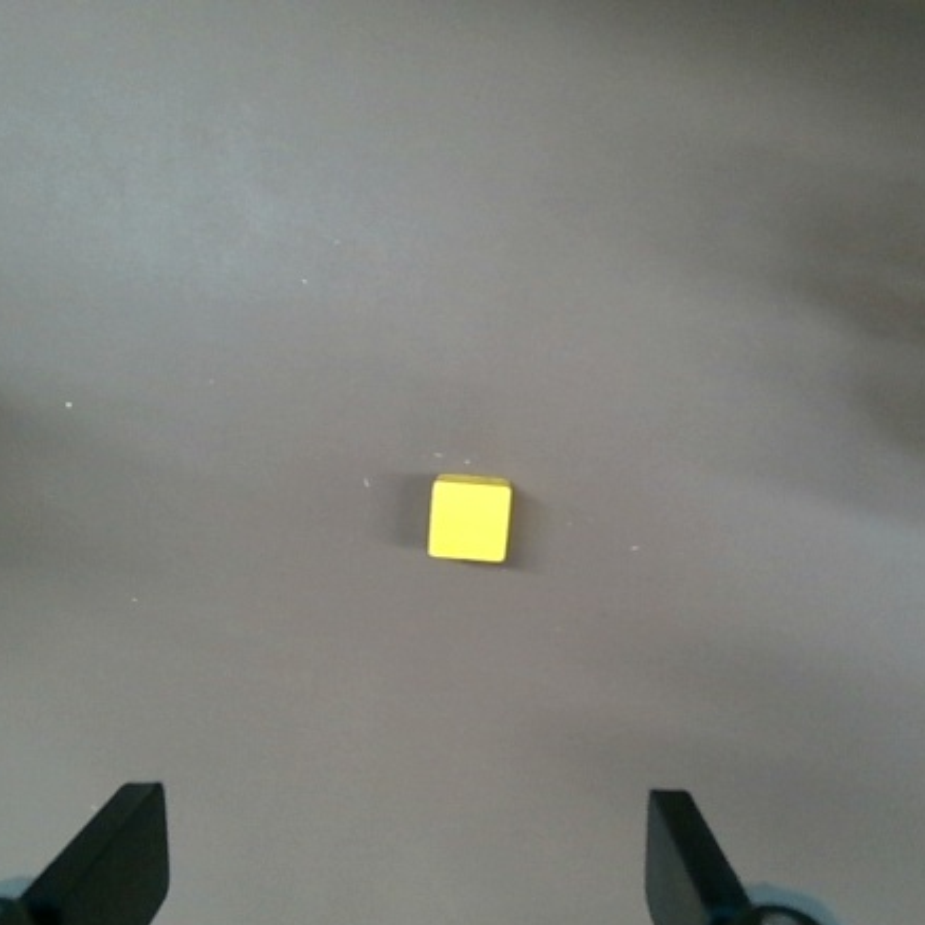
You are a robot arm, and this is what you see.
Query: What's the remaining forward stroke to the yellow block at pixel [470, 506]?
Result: About 37.2 cm.
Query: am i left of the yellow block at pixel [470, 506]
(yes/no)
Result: Yes.
